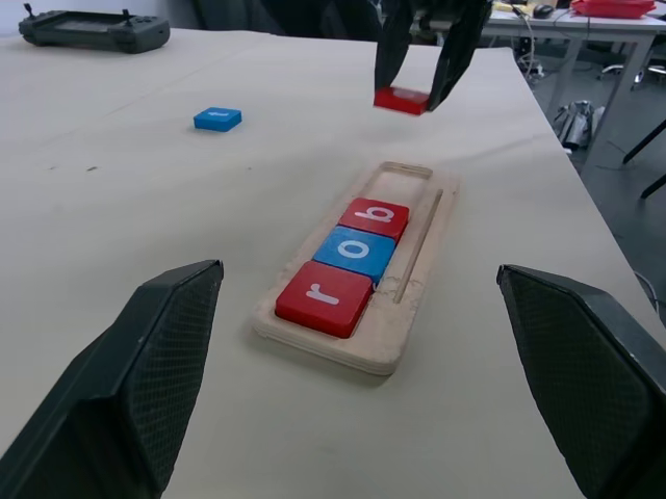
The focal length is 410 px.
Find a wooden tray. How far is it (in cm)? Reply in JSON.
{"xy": [373, 350], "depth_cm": 13.8}
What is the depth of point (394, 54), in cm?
26.2
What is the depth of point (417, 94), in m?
0.268
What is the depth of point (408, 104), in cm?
26.8
